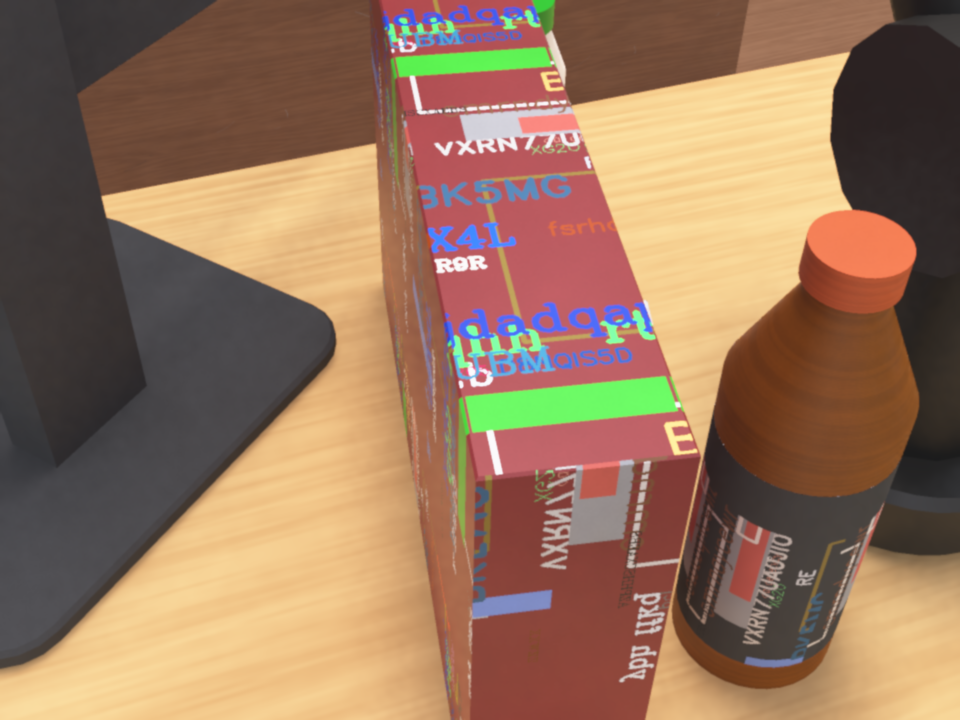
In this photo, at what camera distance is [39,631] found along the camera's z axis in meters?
0.466

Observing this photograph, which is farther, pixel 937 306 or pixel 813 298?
pixel 937 306

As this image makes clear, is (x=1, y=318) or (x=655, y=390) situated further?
(x=1, y=318)

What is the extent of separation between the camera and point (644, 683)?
0.377 m

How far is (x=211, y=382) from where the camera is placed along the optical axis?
1.829ft

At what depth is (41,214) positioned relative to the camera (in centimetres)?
45.8

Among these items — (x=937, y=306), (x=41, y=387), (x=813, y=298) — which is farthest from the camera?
(x=41, y=387)

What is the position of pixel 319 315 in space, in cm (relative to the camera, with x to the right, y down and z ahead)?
(-7.4, -2.1, 58.9)

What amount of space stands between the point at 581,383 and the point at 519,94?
13.2 centimetres

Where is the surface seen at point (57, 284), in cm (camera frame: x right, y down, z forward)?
(-15.9, -2.8, 48.0)

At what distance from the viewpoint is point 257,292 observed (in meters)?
0.600

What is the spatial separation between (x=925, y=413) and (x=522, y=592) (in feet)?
0.723

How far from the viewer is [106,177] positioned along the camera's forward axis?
1027 mm

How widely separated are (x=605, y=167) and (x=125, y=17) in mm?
286

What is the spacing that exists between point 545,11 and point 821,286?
264 mm

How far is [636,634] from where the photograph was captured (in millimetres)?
358

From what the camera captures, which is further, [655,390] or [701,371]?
[701,371]

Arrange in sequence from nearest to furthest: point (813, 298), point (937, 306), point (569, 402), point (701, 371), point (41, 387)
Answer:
point (569, 402) → point (813, 298) → point (937, 306) → point (41, 387) → point (701, 371)

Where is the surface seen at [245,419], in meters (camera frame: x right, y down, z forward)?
(-0.100, 0.025, 0.542)

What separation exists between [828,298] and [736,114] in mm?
399

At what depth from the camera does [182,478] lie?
51.8cm

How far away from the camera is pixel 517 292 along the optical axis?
346 mm

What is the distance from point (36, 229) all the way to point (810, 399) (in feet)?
0.910
